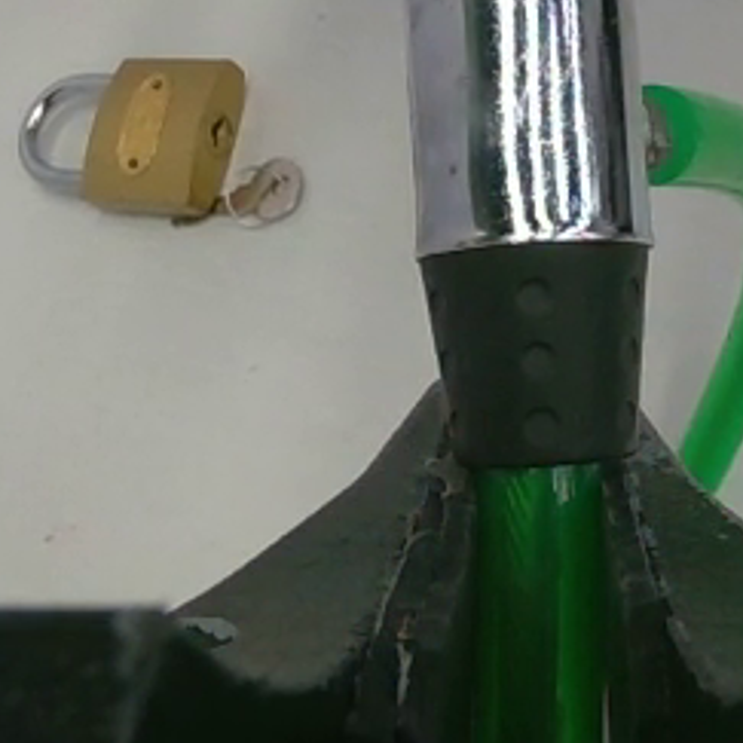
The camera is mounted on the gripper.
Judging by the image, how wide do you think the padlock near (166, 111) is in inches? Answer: 1.9 inches wide.
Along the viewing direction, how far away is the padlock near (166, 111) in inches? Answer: That's 13.9 inches.
